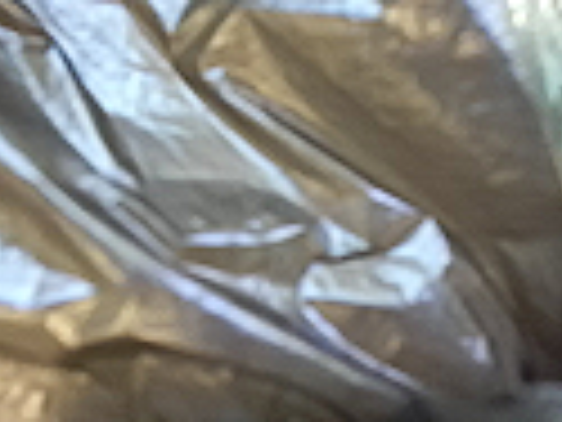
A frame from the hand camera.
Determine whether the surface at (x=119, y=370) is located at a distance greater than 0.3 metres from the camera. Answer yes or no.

no

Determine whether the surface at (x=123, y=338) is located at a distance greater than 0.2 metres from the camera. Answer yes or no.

no

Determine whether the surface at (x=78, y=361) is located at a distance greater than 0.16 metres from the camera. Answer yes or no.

no

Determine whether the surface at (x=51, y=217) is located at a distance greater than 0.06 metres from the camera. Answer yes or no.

yes

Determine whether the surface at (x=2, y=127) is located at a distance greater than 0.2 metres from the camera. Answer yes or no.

no

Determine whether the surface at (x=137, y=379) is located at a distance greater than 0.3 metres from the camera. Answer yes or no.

no

